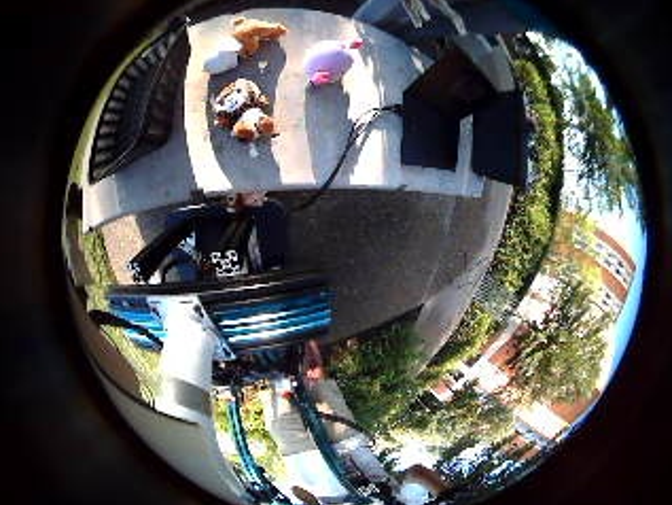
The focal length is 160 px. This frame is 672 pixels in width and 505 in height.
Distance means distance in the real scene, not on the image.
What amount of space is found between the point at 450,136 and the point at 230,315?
86.8 cm

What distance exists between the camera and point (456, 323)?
11.128 feet

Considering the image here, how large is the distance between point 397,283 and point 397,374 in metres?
1.018

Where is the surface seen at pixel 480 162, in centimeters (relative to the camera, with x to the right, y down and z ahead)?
(69.3, -41.6, 49.8)

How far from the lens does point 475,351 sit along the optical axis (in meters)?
3.177

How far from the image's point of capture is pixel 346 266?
3.920ft

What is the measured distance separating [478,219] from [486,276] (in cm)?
224.0

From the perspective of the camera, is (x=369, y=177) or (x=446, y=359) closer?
(x=369, y=177)

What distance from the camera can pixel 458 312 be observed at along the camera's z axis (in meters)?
3.004

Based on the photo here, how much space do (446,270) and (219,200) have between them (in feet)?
7.611

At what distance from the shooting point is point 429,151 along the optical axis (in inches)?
16.97

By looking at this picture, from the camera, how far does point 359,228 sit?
108.5 centimetres

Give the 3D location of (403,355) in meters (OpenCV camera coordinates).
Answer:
(0.725, 1.181, 1.540)

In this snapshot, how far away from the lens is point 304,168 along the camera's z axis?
359mm

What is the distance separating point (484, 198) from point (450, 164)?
1.958 meters

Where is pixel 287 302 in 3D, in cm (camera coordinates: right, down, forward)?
(-8.6, 8.8, 27.4)

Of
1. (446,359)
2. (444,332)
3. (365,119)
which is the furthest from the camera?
(446,359)

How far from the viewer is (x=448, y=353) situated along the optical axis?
392.4cm

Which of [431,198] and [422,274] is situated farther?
[422,274]

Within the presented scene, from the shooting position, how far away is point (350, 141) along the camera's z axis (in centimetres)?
35.2

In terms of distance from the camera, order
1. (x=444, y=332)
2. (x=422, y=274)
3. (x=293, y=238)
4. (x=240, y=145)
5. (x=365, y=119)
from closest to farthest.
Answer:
1. (x=240, y=145)
2. (x=365, y=119)
3. (x=293, y=238)
4. (x=422, y=274)
5. (x=444, y=332)

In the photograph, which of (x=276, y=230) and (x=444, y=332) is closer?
(x=276, y=230)

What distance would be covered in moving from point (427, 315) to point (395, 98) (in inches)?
104.48
